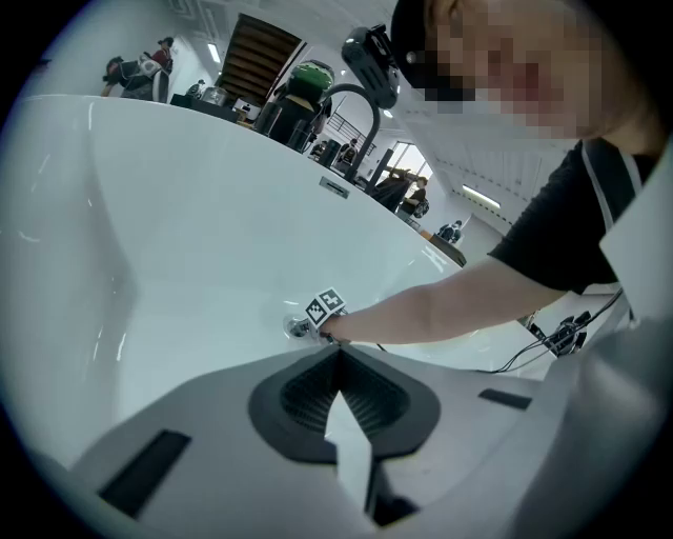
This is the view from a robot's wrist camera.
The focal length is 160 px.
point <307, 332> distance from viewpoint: 45.2 cm.
